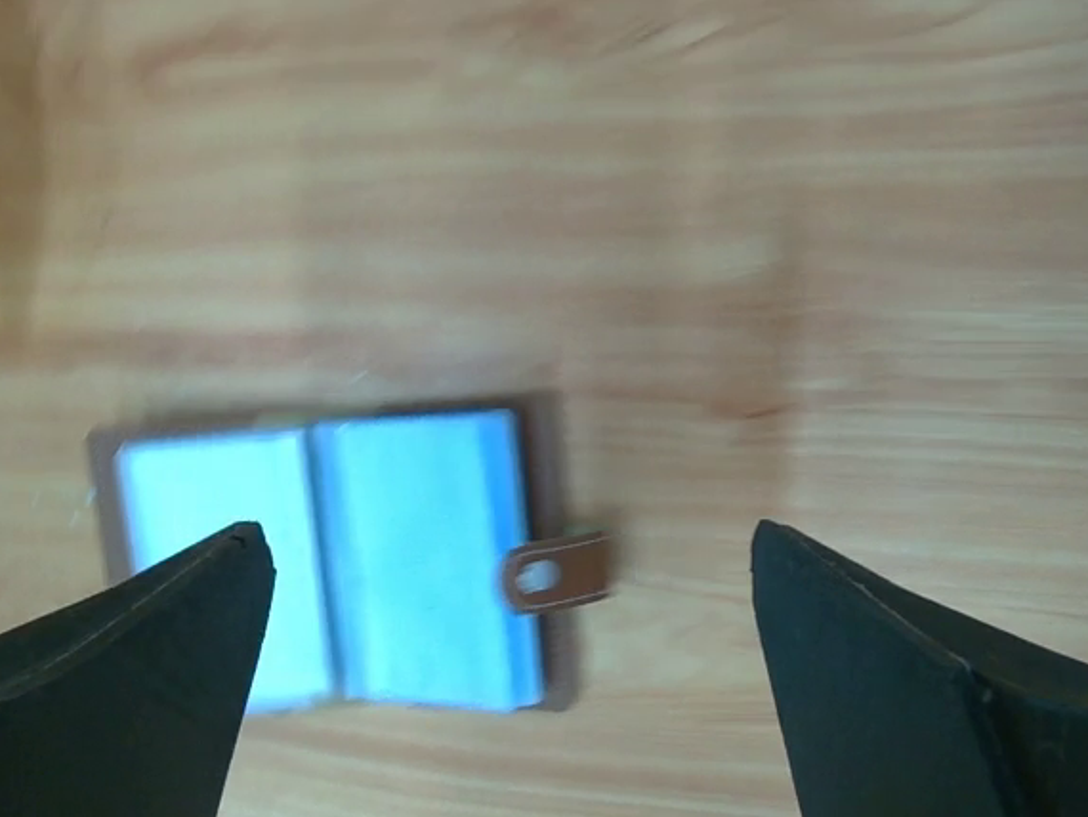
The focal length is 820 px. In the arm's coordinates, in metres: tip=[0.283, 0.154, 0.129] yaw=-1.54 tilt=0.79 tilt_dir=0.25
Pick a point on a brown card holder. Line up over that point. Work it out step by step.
Brown card holder: at (554, 579)
Spot straight below the gripper: (573, 468)
Offset right in the picture ≈ -0.003 m
Offset up in the picture ≈ -0.032 m
Picture right, in the arm's axes = (cos(yaw), sin(yaw)) = (cos(-1.54), sin(-1.54)) = (0.031, -1.000)
Picture up, in the arm's axes = (-sin(yaw), cos(yaw)) = (1.000, 0.031)
Move = offset right × picture right + offset up × picture up = -0.003 × (0.031, -1.000) + (-0.032) × (1.000, 0.031) = (-0.032, 0.002) m
Goal = tip + move = (0.283, 0.154) + (-0.032, 0.002) = (0.251, 0.156) m
Distance to move = √((-0.032)² + 0.002²) = 0.032 m
Lined up before the move (within 0.02 m)? 0.032 ≥ 0.02, so no
